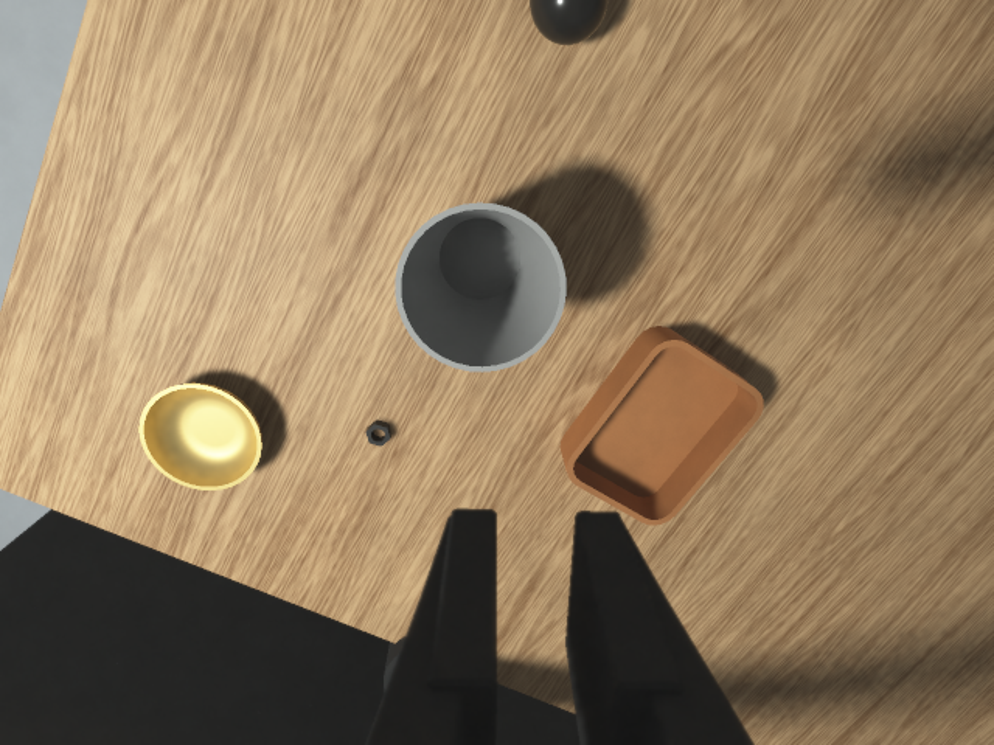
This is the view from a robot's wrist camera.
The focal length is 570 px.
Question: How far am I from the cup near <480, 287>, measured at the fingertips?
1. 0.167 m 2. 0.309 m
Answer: 2.

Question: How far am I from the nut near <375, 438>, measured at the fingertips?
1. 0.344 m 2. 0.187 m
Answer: 1.

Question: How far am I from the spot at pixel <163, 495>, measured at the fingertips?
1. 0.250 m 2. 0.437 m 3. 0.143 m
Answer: 2.

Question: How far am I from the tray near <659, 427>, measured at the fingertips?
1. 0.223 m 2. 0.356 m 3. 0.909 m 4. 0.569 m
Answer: 2.

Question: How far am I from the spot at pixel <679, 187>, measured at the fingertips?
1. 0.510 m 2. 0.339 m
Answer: 2.

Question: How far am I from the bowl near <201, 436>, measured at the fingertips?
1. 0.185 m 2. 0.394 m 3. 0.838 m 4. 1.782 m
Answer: 2.

